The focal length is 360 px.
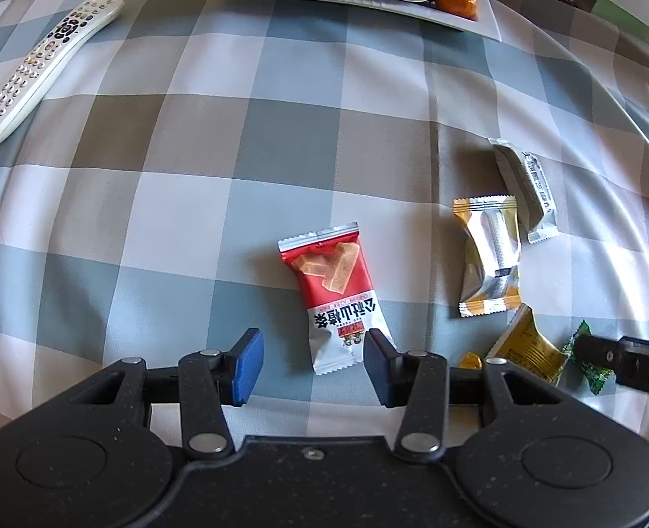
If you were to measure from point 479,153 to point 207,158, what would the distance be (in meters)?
0.189

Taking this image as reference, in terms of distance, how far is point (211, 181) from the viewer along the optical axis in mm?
212

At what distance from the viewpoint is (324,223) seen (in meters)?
0.214

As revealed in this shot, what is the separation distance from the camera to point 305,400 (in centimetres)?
19.4

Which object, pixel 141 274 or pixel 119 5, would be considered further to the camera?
pixel 119 5

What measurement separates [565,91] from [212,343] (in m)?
0.373

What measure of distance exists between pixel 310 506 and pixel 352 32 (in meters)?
0.298

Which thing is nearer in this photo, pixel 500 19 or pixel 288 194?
pixel 288 194

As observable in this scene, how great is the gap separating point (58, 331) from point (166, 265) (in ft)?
0.298

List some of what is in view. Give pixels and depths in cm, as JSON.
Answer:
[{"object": "white tray", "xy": [486, 21], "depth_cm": 24.2}, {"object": "white remote control", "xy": [47, 67], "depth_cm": 19.1}, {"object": "red-and-white snack packet", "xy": [335, 290], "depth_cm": 19.6}]

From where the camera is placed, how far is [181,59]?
0.742 feet

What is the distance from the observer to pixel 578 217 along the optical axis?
236 mm

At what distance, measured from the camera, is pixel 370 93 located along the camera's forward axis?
23.4 centimetres

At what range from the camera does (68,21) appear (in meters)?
0.202

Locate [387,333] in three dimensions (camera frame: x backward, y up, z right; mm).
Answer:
(-203, -40, 37)

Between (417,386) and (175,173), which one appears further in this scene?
(175,173)

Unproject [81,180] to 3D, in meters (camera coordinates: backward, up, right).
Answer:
(-0.202, 0.057, -0.168)

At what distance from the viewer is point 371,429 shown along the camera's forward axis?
194mm
